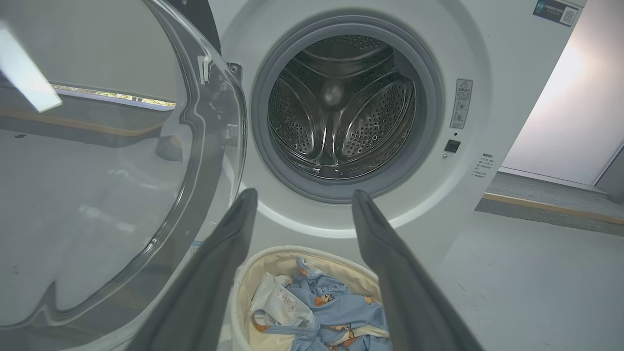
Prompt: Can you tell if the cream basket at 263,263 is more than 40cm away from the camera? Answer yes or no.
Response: Yes.

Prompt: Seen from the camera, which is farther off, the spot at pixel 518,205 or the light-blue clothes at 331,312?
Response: spot at pixel 518,205

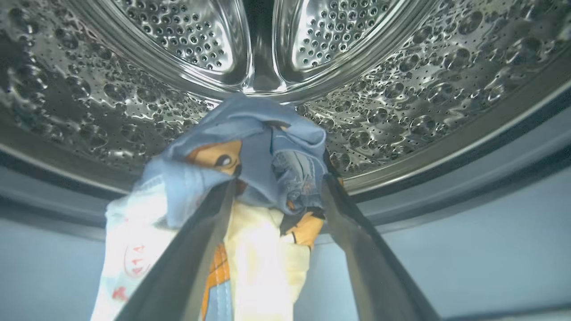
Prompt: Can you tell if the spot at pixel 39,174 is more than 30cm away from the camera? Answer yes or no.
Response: No.

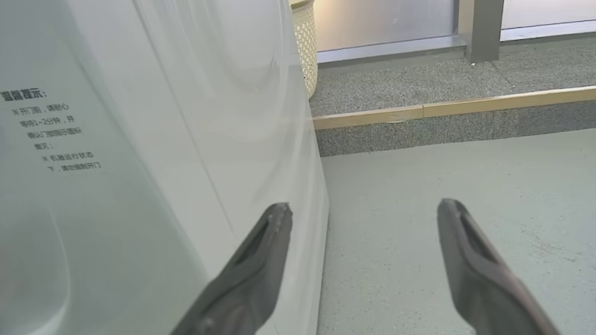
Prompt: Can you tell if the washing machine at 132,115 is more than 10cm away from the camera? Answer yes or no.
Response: Yes.

